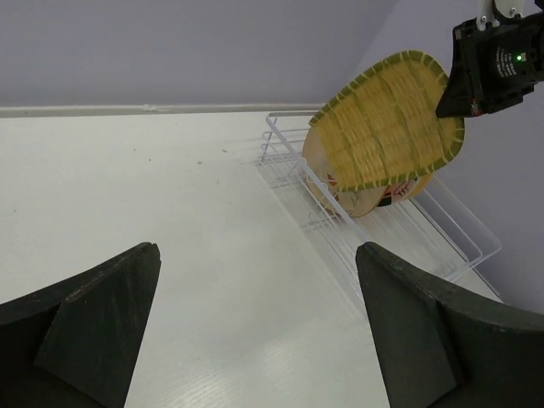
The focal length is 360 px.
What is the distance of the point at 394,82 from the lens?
19.44 inches

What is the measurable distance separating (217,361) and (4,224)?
0.31m

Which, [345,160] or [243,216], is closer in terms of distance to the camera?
[345,160]

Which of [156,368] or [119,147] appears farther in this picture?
[119,147]

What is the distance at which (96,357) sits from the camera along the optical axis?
9.7 centimetres

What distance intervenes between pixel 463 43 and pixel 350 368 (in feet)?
1.39

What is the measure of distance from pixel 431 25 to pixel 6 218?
88.5 cm

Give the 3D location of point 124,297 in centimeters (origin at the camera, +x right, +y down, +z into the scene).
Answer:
(-4.8, 3.0, 11.6)

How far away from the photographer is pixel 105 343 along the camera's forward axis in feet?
0.34

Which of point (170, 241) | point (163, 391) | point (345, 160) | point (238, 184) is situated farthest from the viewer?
point (238, 184)

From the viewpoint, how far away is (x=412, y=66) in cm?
47.0

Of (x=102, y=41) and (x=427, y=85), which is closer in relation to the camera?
(x=427, y=85)

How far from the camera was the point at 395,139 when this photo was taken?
513mm

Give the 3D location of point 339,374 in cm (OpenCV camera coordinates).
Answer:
(9.1, 23.1, 48.2)

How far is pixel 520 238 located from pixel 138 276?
836mm

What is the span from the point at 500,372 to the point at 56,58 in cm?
68.2

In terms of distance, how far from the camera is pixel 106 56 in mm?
603

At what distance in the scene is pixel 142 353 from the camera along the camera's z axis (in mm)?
402

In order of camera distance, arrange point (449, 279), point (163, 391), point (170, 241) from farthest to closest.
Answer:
point (449, 279)
point (170, 241)
point (163, 391)

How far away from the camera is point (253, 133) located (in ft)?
2.56

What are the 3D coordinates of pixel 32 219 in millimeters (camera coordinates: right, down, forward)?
(-306, 19, 455)

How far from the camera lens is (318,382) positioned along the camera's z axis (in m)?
0.46

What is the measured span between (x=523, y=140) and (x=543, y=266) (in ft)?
0.85
